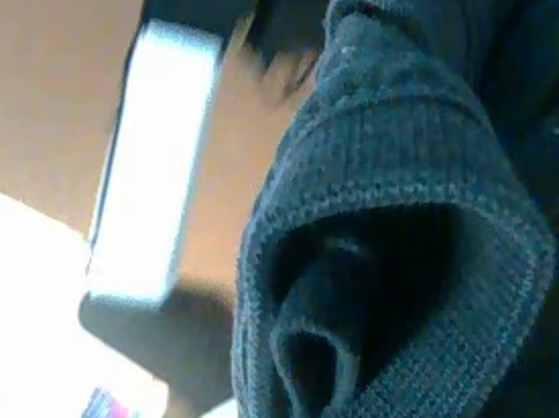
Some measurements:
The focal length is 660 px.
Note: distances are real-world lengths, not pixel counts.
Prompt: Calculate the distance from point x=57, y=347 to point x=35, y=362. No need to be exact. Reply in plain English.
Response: The 3D distance between point x=57, y=347 and point x=35, y=362 comes to 0.1 metres.

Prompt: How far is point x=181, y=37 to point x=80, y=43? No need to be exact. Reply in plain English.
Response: The distance of point x=181, y=37 from point x=80, y=43 is about 0.6 metres.

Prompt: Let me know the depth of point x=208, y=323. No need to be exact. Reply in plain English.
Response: In this image, the depth of point x=208, y=323 is roughly 0.5 metres.

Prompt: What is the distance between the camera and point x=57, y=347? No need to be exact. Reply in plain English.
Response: The picture puts point x=57, y=347 at a depth of 2.6 metres.

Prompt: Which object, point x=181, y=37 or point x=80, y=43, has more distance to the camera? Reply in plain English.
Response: Looking at point x=181, y=37 and point x=80, y=43, the one further back is point x=80, y=43.

